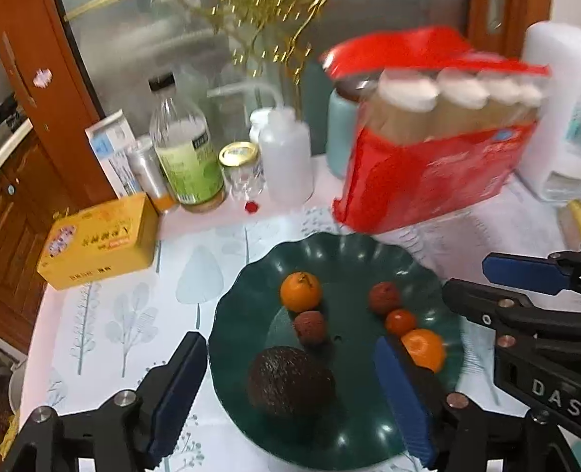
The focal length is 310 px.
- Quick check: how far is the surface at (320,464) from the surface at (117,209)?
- Close to 38.7 cm.
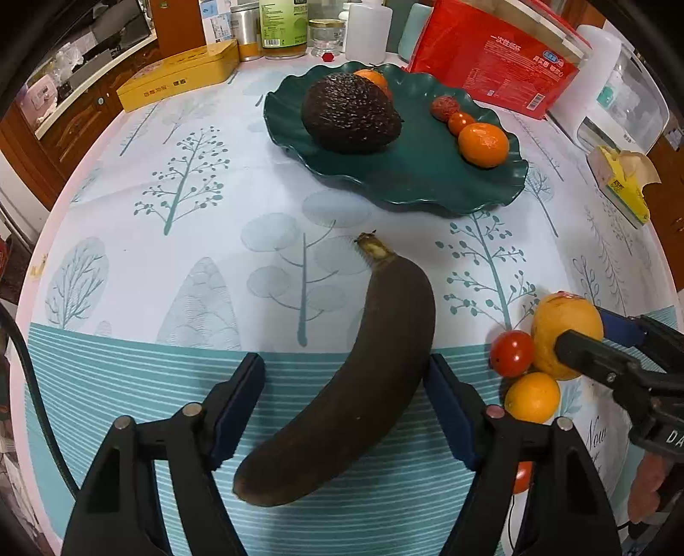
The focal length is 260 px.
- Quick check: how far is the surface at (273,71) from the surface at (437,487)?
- Close to 45.0 cm.
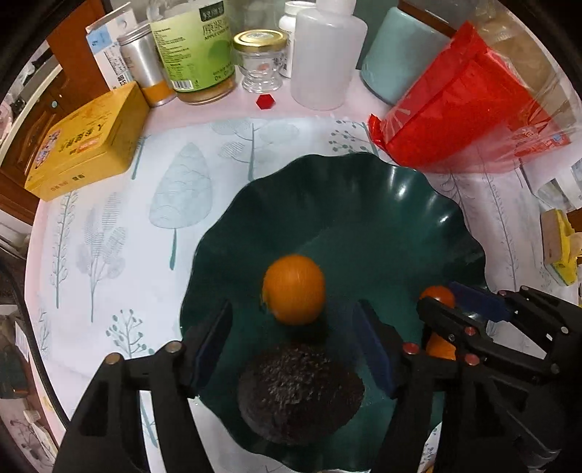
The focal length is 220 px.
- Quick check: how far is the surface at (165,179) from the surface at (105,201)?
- Close to 7.3 cm.
